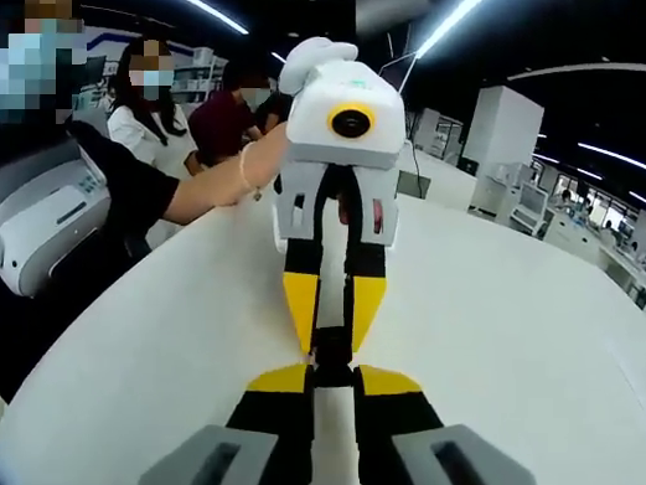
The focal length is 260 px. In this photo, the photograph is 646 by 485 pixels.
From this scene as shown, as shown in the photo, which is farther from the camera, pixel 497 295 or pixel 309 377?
pixel 497 295

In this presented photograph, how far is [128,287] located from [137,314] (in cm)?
3.7

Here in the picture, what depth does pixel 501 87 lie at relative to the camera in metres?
3.223

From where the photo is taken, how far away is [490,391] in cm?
13.4

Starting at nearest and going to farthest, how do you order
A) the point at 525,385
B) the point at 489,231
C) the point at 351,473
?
the point at 351,473
the point at 525,385
the point at 489,231

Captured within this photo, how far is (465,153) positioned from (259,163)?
5.312 m

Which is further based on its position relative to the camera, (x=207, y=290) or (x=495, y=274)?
(x=495, y=274)

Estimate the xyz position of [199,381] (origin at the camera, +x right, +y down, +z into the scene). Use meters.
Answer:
(-0.071, 0.076, 0.119)

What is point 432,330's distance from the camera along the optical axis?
190 millimetres

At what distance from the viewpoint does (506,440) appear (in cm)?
9.5

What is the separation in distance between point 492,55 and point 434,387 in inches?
182.74

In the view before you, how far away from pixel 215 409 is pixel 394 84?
89.7 cm

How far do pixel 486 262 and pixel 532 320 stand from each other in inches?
5.27

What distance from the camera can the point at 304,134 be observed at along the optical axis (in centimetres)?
11.9

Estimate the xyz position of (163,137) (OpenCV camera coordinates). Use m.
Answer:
(-0.532, -0.351, 0.694)

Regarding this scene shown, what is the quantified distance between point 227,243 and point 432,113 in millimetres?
5697

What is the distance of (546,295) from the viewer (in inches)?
10.68

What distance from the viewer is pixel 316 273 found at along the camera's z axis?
0.154 m

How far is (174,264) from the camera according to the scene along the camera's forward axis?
0.209m

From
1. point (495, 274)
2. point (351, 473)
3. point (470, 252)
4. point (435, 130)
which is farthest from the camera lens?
point (435, 130)

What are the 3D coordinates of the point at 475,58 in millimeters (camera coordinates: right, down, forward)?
(2490, -3158, 3019)

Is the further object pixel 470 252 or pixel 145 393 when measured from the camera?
pixel 470 252

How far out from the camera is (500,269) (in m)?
0.322
